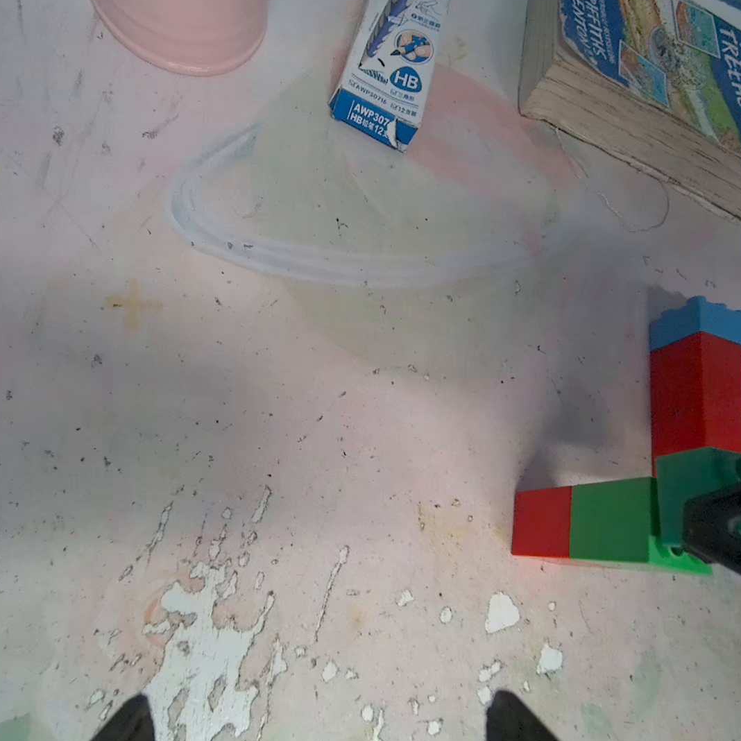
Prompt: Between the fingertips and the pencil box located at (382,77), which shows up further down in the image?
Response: the fingertips

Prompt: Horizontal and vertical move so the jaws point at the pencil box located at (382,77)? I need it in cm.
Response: 3.5 cm right, then 13.7 cm up

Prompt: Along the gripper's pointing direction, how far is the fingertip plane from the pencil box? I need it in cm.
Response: approx. 25.6 cm

